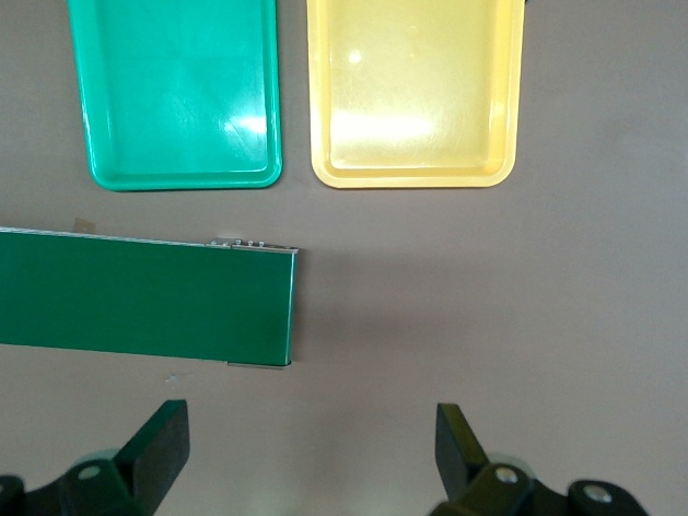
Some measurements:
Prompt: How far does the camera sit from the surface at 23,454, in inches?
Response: 25.6 in.

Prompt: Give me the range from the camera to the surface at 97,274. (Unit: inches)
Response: 20.8 in.

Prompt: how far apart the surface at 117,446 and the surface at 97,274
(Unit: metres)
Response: 0.299 m.

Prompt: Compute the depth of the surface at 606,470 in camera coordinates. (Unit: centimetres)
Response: 66.0 cm.

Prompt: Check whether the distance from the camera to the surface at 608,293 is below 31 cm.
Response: No.

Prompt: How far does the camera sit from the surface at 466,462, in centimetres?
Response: 11.3 cm.

